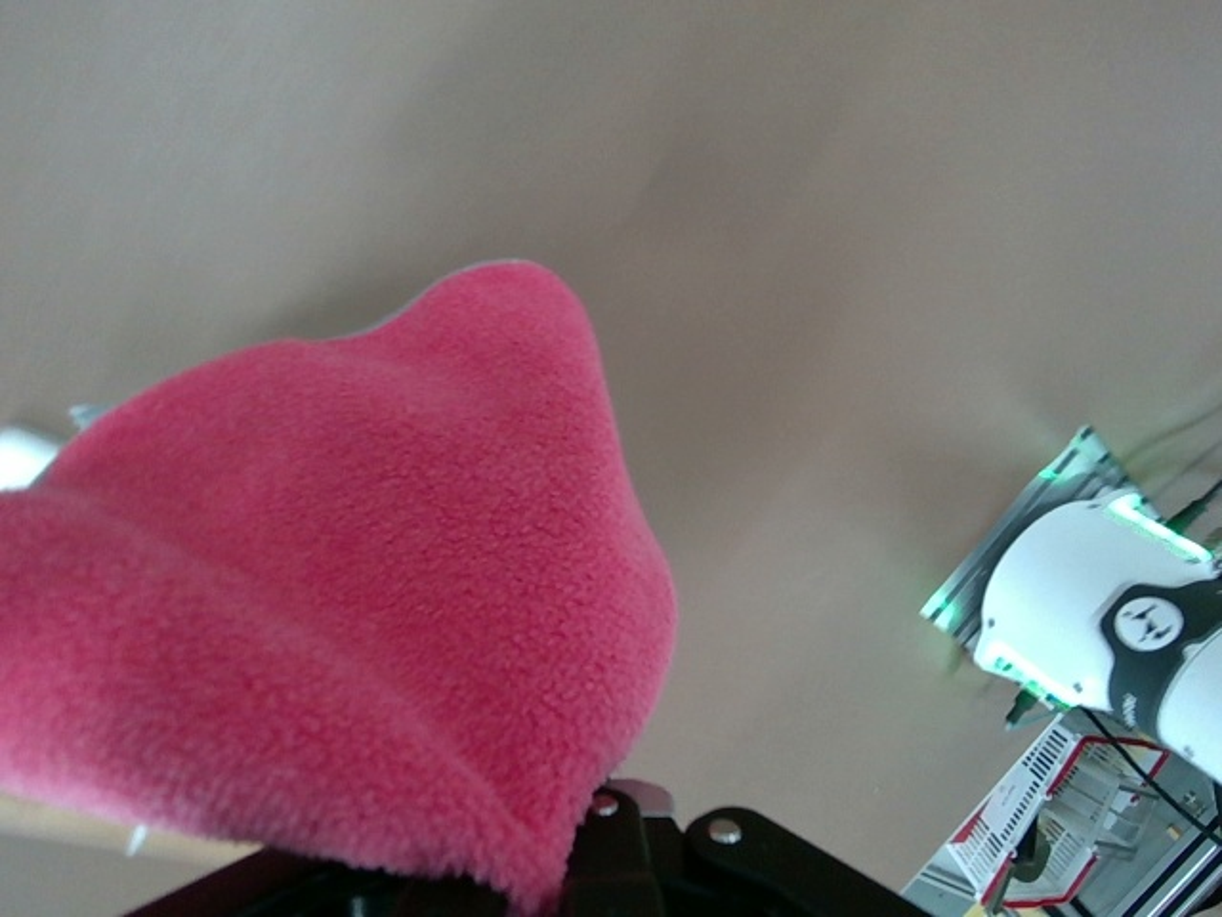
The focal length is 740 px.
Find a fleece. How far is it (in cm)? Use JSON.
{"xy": [344, 650], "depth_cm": 12.1}
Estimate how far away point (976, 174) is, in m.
0.448
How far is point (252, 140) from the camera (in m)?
0.319
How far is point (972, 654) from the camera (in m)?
0.619
